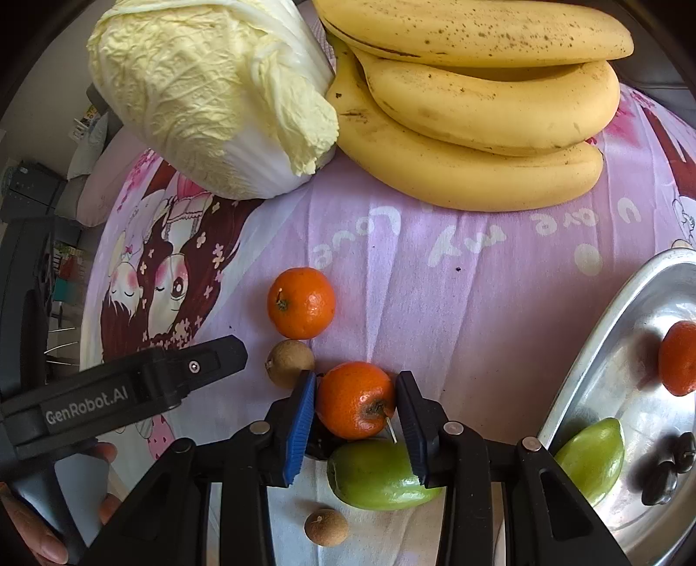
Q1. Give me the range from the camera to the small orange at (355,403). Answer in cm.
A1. 10.6 centimetres

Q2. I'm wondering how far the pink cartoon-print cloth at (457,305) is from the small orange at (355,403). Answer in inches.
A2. 2.7 inches

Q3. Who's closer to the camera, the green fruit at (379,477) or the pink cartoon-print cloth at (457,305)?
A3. The green fruit

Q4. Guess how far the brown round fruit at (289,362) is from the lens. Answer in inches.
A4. 5.1 inches

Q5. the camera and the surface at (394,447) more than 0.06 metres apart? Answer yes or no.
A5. Yes

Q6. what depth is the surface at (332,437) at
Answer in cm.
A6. 12.1 centimetres

